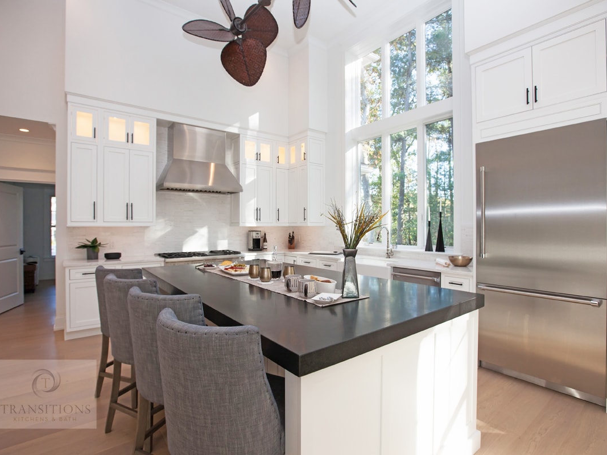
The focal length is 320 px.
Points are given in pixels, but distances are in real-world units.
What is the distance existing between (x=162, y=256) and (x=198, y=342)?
149 inches

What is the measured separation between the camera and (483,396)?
2504 millimetres

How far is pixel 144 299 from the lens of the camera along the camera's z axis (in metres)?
1.38

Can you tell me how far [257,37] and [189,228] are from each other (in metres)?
3.30

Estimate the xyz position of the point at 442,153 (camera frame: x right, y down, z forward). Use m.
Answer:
(1.72, -0.92, 3.98)

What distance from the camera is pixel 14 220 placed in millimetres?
5366

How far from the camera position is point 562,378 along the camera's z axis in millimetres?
2468

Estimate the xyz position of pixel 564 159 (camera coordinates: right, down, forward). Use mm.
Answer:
(1976, -515, 2435)

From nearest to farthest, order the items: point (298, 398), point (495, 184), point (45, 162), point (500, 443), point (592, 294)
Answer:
point (298, 398) < point (500, 443) < point (592, 294) < point (495, 184) < point (45, 162)

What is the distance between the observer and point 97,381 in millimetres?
2453

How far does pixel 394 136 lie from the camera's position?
464cm

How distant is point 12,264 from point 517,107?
7274 mm

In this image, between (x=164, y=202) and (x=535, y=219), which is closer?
(x=535, y=219)

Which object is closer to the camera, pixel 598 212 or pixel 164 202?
pixel 598 212

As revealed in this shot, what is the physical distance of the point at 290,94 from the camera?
18.5ft

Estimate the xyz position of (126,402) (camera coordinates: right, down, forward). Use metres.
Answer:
(-1.33, 1.31, 2.39)

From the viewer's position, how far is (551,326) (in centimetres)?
250

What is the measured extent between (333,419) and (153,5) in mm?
5349

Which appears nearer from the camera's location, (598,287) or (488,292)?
(598,287)

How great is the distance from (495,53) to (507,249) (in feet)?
5.69

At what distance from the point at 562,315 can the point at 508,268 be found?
0.49 meters

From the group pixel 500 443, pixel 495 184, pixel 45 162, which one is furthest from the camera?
pixel 45 162

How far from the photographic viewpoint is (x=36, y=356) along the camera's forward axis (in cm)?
328
